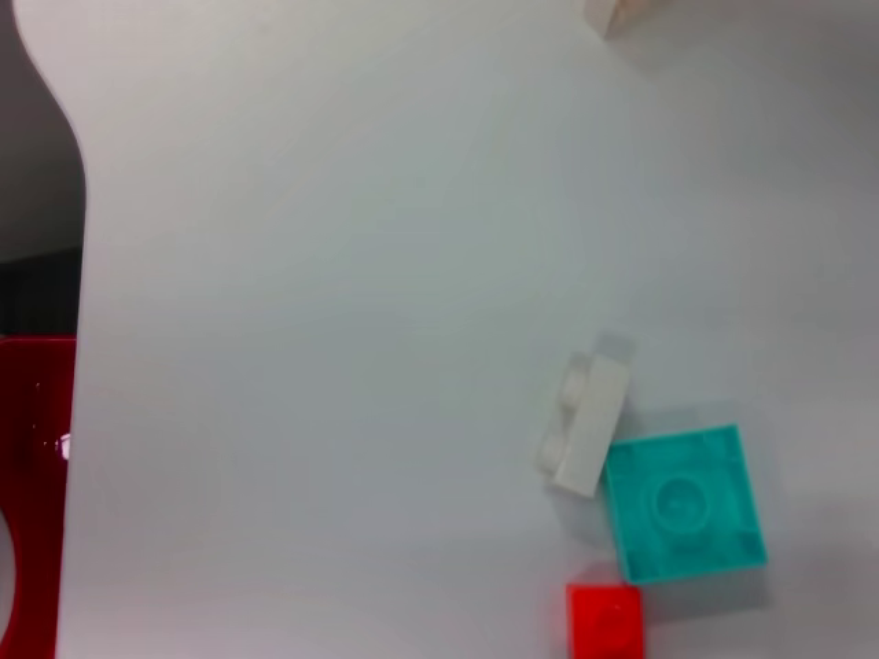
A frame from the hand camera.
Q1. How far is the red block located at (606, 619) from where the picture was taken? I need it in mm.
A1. 187 mm

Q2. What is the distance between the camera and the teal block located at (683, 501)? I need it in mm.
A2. 191 mm

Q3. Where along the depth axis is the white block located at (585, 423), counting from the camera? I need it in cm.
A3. 19.1 cm

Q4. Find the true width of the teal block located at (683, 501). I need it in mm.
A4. 33 mm

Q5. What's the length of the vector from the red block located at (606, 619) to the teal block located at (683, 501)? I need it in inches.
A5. 1.2 in

